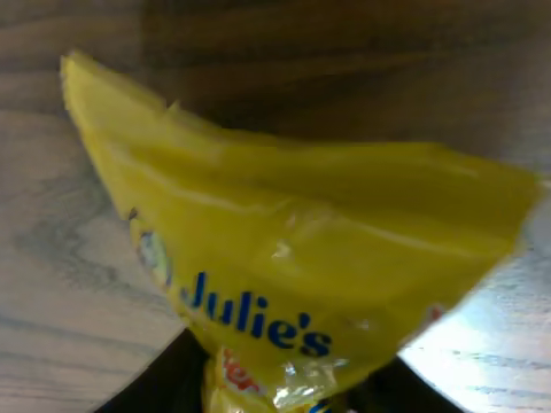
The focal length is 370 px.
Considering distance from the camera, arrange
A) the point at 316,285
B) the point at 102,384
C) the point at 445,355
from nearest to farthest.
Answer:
the point at 316,285, the point at 445,355, the point at 102,384

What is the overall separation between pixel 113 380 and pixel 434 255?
0.406 ft

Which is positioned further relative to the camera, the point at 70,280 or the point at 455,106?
the point at 70,280

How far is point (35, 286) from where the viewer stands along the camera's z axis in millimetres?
118

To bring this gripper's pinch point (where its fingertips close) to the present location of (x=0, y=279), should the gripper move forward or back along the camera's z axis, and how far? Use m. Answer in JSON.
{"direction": "forward", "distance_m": 0.025}

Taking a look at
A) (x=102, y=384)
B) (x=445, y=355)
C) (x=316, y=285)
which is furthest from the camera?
(x=102, y=384)

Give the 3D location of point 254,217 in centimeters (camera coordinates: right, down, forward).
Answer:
(-0.4, 0.2, 6.7)

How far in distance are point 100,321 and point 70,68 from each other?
8.0 cm

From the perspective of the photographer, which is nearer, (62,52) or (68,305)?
(62,52)

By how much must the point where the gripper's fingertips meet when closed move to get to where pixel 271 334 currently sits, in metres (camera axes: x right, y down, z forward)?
(0.000, -0.012, -0.029)

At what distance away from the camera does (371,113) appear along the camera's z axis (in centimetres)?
7.4

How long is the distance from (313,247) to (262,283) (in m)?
0.011

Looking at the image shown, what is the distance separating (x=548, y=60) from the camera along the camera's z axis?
6.5 cm

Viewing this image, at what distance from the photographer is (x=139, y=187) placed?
7.3 centimetres

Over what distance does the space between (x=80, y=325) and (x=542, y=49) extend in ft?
0.468

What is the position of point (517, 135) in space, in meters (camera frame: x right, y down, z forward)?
(0.046, -0.014, 0.071)

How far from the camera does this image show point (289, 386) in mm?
67

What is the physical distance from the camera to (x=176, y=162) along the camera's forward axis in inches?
2.85

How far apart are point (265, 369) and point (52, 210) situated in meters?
0.075

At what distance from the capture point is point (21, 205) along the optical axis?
0.339 ft

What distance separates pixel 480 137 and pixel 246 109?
4.7 cm

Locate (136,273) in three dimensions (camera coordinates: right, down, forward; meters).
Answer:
(-0.040, 0.019, 0.107)

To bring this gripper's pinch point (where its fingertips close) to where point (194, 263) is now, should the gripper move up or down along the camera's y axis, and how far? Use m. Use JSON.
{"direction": "up", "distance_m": 0.024}

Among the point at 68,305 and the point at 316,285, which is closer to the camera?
the point at 316,285

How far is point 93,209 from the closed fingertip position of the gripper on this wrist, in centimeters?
5.9

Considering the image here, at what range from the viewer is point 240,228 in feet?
0.220

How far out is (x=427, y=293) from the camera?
0.225 feet
